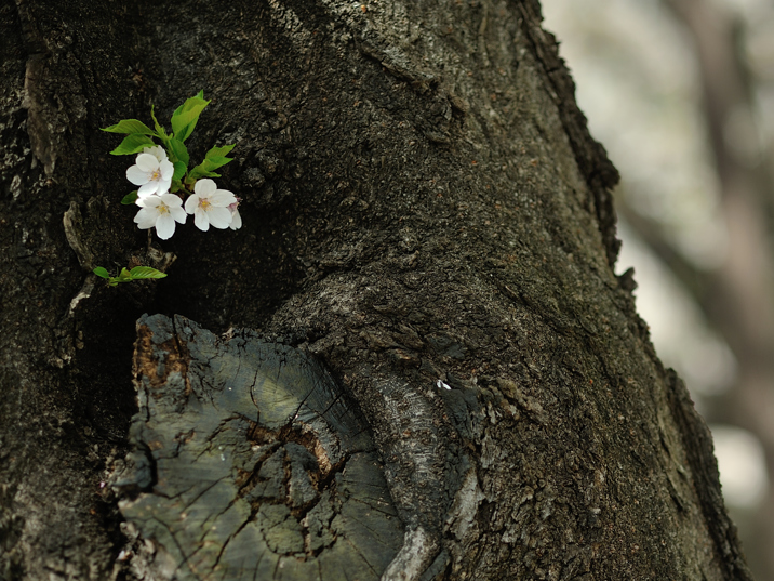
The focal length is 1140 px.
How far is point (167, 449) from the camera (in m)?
0.649
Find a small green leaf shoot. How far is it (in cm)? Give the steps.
Position in the image: (129, 275)
Edges: (95, 275), (165, 274)
Size in pixels = sqrt((165 - 95)^2 + (275 - 274)^2) = 70 px
Actual size ≈ 4.3 cm
Distance from the camera = focal length * actual size / size in pixels = 1140 * 4.3 / 70 = 70.0 cm
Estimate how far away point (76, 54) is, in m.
0.732
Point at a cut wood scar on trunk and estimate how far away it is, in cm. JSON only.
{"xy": [266, 498], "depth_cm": 66.3}
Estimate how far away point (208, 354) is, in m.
0.690
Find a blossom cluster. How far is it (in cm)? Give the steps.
Position in the image: (172, 203)
Edges: (125, 175), (240, 225)
Size in pixels = sqrt((240 - 125)^2 + (225 - 175)^2) = 125 px
Actual size ≈ 7.9 cm
Distance from the camera = focal length * actual size / size in pixels = 1140 * 7.9 / 125 = 72.0 cm
